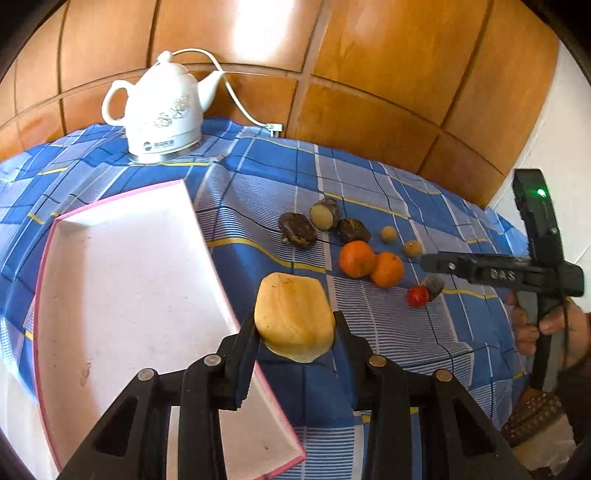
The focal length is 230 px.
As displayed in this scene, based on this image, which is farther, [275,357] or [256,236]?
[256,236]

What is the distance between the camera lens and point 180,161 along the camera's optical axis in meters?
0.316

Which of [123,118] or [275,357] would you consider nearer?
[275,357]

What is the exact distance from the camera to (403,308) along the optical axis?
237mm

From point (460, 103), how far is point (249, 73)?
54.2cm

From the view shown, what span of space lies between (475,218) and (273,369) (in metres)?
0.682

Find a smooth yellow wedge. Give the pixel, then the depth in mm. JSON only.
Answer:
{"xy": [295, 317], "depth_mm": 100}

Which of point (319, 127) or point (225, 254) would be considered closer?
point (225, 254)

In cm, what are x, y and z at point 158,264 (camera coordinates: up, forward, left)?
(-0.6, 19.6, 13.4)

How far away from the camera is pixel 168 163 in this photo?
1.024ft

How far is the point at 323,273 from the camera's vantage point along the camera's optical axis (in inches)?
9.56

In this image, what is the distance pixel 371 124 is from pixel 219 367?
58.6 cm

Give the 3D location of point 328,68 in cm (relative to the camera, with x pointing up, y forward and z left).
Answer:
(41.9, 36.7, -7.5)

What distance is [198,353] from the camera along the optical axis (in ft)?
0.508

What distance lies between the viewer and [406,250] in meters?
0.300

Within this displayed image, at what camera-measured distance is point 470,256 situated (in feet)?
0.507

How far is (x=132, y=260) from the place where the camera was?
19.1cm

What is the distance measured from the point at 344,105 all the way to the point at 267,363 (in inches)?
21.16
